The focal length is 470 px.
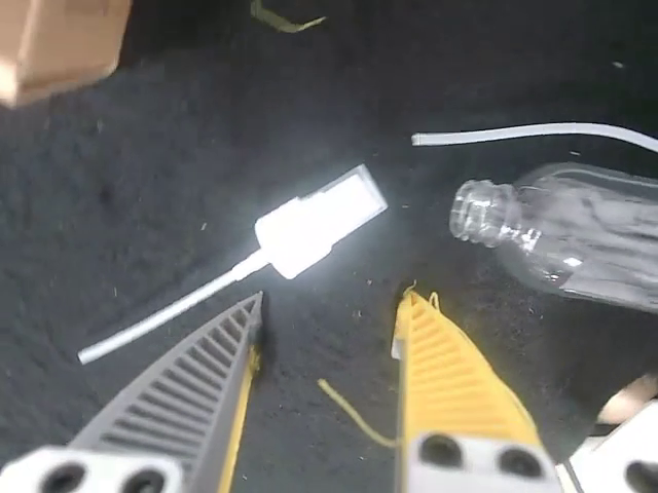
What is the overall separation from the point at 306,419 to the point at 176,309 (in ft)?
0.253

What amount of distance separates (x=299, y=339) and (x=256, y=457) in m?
0.070

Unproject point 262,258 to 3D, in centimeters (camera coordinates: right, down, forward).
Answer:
(-2.2, 0.7, 18.4)

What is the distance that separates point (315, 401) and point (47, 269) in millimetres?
126

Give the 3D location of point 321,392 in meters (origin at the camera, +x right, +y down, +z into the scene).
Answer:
(0.002, 0.067, 0.206)

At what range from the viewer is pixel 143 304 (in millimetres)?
197

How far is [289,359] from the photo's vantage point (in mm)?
201

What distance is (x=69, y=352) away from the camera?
209mm

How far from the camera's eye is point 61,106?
0.552ft

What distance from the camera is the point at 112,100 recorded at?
0.545 ft

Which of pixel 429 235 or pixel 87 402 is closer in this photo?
pixel 429 235

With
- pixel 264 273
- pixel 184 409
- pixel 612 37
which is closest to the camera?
pixel 184 409

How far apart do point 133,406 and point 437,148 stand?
12.4 centimetres

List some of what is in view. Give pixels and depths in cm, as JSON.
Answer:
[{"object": "open bottle", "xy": [576, 241], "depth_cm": 15.8}]

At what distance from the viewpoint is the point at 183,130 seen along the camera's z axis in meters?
0.168

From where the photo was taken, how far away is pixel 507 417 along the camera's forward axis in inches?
3.48

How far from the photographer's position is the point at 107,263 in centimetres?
19.1

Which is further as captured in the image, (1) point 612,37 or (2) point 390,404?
(2) point 390,404
